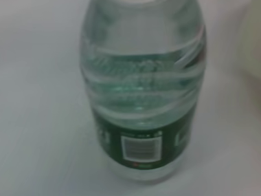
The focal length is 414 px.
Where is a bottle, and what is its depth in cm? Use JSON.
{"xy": [144, 80], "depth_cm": 17.7}
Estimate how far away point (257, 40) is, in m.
0.296
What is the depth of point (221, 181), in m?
0.264
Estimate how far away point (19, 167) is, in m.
0.289
